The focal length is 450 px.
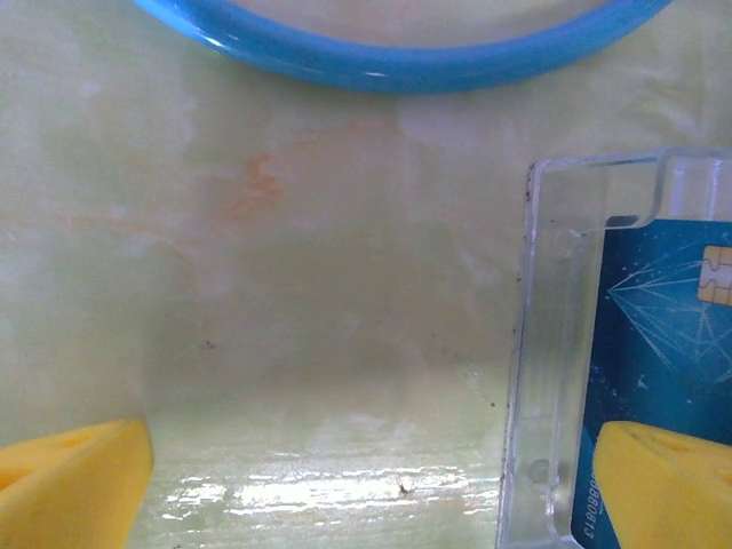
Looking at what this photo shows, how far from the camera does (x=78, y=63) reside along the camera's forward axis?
3.21 inches

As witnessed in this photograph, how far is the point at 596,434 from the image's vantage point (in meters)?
0.112

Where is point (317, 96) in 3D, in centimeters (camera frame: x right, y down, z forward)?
(-1.0, -3.6, 9.2)

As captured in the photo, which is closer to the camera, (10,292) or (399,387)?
(10,292)

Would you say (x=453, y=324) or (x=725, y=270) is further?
(x=453, y=324)

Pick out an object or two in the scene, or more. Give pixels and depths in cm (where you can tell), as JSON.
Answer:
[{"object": "blue card", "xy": [669, 332], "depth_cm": 9.4}, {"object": "clear tray", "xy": [549, 344]}]

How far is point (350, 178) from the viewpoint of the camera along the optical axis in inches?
3.78

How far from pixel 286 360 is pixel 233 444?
0.072 ft

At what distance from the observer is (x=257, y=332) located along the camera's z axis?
3.80 inches

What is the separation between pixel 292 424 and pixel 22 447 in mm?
49

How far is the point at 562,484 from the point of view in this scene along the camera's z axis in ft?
0.388

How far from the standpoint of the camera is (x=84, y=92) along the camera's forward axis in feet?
0.271

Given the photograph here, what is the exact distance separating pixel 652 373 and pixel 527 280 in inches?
1.30

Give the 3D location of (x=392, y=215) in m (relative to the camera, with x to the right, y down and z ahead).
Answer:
(0.006, -0.013, 0.099)

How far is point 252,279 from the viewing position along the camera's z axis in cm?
9.4

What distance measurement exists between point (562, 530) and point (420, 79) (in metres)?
0.119

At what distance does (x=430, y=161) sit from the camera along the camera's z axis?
9.9 cm
